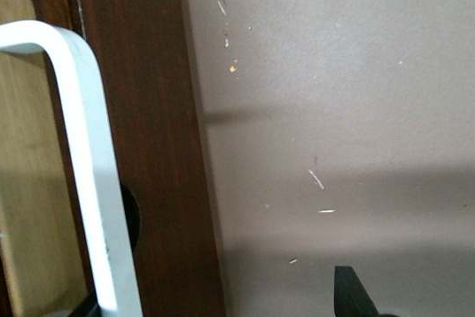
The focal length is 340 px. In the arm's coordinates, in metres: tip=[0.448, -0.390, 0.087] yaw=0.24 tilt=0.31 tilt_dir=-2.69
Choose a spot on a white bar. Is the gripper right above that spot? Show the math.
White bar: at (88, 194)
Where the gripper would land: (280, 208)
Error right in the picture ~ -0.030 m
Error up in the picture ~ 0.054 m
Picture right, in the arm's axes = (cos(yaw), sin(yaw)) = (cos(0.24), sin(0.24)) = (0.971, 0.238)
Picture up, in the arm's axes = (-sin(yaw), cos(yaw)) = (-0.238, 0.971)
Move = error right * picture right + error up * picture up = -0.030 * (0.971, 0.238) + 0.054 * (-0.238, 0.971) = (-0.042, 0.045) m
New position = tip + move = (0.448, -0.390) + (-0.042, 0.045) = (0.406, -0.345) m
Length of the move = sqrt((-0.042)**2 + 0.045**2) = 0.062 m
Lined up (within 0.02 m)? 0.062 >= 0.02, so no
